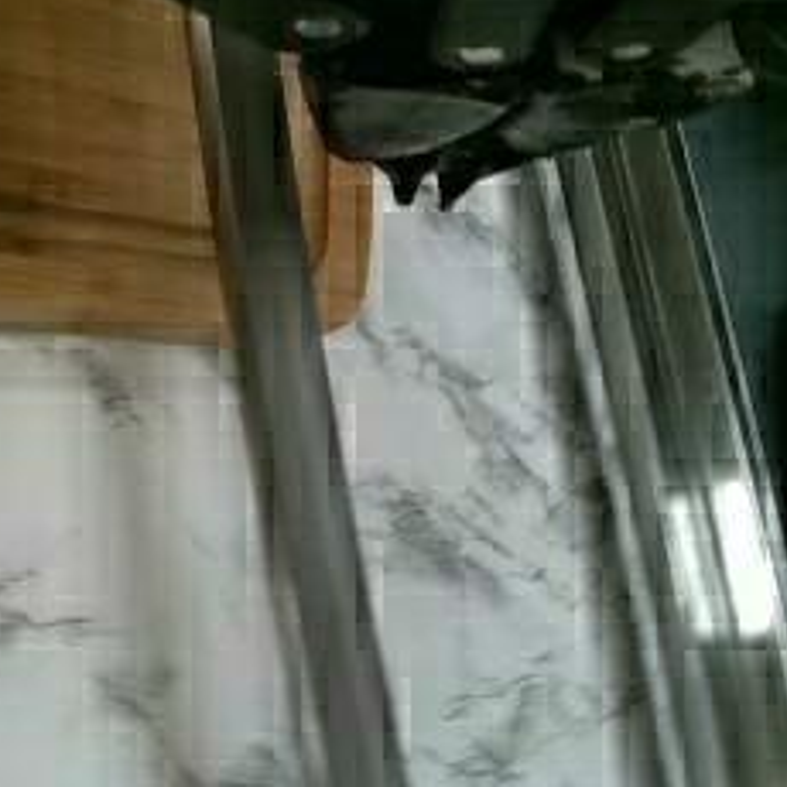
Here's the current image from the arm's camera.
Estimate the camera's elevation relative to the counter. 0.225 m
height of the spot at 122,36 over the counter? 0.020 m
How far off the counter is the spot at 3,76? 0.020 m
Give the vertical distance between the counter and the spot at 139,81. 0.020 m
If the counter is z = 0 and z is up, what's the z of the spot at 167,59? 0.020 m
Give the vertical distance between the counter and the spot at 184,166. 0.019 m
